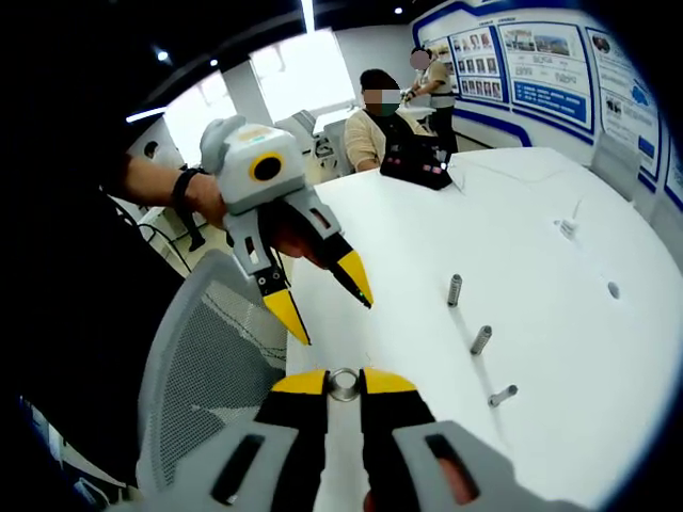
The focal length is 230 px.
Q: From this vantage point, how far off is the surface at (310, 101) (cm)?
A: about 334.8 cm
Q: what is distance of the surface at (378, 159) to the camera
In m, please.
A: about 0.931 m
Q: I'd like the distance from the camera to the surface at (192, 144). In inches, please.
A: about 127.7 in
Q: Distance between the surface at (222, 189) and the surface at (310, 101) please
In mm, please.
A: about 4395 mm
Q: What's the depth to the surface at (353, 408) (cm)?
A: about 22.7 cm
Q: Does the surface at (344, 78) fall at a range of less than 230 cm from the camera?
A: no
